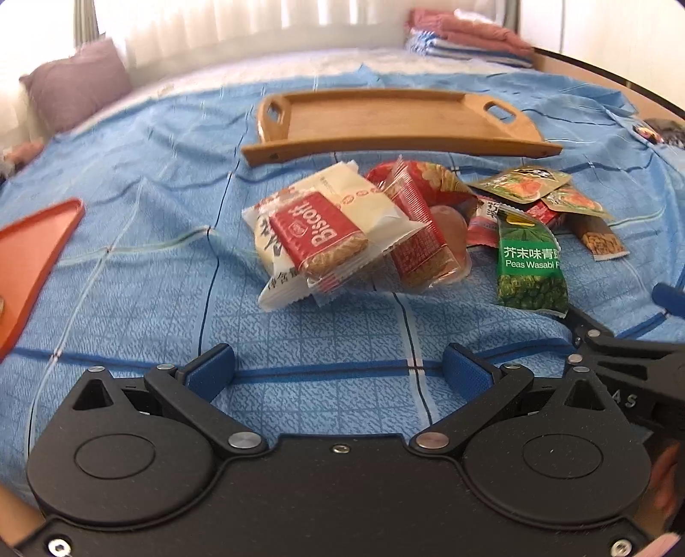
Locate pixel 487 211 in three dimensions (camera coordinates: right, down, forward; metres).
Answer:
(0.099, -0.040, 0.199)

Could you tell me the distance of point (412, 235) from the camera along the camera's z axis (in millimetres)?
163

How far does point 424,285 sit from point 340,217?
0.058 meters

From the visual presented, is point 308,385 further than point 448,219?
No

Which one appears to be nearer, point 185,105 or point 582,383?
point 582,383

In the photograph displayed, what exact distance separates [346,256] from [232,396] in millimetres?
83

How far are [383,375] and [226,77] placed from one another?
3.739 ft

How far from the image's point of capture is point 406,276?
17.1 centimetres

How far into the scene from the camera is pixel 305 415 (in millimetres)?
125

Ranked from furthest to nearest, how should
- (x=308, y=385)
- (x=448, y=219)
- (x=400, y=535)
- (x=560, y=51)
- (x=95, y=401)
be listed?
1. (x=560, y=51)
2. (x=448, y=219)
3. (x=308, y=385)
4. (x=95, y=401)
5. (x=400, y=535)

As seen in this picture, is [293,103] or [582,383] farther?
[293,103]

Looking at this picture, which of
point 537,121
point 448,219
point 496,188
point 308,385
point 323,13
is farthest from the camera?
point 323,13

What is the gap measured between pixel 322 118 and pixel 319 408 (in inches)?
15.14

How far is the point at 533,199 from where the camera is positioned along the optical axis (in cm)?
22.9

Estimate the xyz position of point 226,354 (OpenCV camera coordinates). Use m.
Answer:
(-0.049, 0.036, 0.129)

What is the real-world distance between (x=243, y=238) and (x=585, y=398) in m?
0.212

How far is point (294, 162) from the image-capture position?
28.7cm

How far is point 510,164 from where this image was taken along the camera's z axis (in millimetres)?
301

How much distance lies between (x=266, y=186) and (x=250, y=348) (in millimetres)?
162

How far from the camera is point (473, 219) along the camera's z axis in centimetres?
19.7

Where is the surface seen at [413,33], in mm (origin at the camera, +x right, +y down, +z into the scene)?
(373, -1218, 1283)

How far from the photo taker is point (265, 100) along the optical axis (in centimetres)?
37.8

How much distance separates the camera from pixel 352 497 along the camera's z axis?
45mm
